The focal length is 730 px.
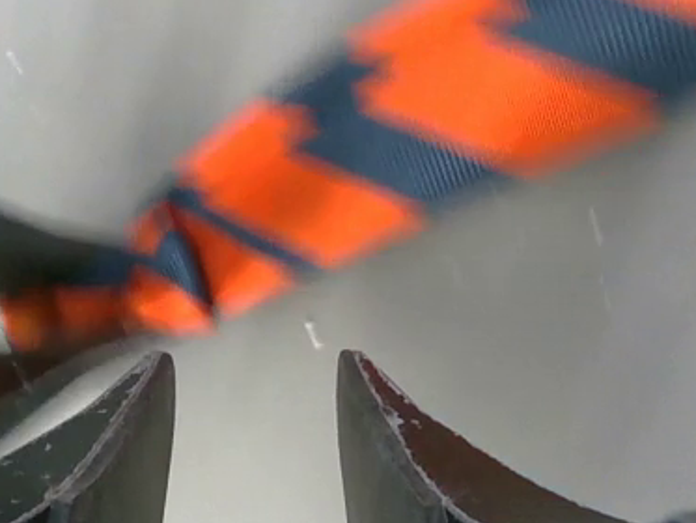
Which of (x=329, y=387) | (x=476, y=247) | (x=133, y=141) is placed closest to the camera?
(x=476, y=247)

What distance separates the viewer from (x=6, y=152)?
255mm

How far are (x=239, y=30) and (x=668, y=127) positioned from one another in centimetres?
11.6

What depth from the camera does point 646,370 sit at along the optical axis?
0.567 ft

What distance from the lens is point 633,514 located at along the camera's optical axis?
0.18 meters

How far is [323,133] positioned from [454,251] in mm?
46

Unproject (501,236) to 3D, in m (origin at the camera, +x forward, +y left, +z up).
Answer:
(0.184, -0.037, 0.006)

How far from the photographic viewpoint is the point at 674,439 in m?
0.17

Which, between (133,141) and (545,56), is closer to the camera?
(545,56)

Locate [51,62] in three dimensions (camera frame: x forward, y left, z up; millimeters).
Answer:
(242, 102, 68)

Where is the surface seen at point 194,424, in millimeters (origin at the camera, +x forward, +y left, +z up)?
(228, 49, -52)

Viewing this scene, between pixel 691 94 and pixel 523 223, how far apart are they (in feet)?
0.15

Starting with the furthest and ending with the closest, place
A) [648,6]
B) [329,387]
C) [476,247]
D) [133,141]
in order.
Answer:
1. [133,141]
2. [329,387]
3. [476,247]
4. [648,6]

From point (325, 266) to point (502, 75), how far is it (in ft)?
0.22

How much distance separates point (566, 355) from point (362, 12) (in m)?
0.10

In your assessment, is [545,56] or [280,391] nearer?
[545,56]

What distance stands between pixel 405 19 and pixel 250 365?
4.17 inches

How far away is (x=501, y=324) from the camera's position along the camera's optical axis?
0.19 meters

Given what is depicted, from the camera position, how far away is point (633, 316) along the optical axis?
0.568 ft

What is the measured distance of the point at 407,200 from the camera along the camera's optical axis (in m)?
0.19

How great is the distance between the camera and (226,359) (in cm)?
22.1

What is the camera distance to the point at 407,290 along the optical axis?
195mm

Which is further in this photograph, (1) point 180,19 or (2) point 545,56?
(1) point 180,19
